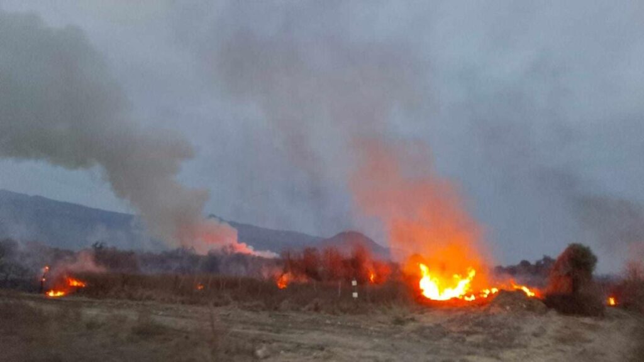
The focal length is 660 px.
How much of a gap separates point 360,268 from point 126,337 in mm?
29139

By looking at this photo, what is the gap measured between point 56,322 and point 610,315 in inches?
1081

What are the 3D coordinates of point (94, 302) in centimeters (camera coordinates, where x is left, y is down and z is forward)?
(1115, 595, 3209)

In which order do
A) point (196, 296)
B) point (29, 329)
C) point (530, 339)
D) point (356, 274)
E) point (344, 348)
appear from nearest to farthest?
point (29, 329) < point (344, 348) < point (530, 339) < point (196, 296) < point (356, 274)

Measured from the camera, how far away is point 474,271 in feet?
137

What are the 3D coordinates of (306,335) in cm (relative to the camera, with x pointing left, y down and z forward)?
(52, 524, 2219)

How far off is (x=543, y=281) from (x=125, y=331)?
33804 mm

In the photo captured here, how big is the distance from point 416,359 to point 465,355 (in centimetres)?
234

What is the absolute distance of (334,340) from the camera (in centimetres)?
2148

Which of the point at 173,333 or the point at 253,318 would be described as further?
the point at 253,318

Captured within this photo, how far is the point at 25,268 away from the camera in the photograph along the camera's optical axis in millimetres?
42781

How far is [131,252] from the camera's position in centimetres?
5184

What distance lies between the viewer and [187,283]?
38.2m

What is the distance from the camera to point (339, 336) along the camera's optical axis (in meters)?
22.7

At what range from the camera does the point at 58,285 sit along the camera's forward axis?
3956 centimetres

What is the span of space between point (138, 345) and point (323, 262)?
2903cm

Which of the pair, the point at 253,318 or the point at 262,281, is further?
the point at 262,281

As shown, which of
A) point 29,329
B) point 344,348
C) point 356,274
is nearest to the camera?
point 29,329

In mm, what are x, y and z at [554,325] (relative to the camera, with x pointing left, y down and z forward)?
(-10190, 6329, 28766)

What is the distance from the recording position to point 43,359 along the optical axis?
1322cm

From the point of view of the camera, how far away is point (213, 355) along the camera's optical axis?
15.1 metres

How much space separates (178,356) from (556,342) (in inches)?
648
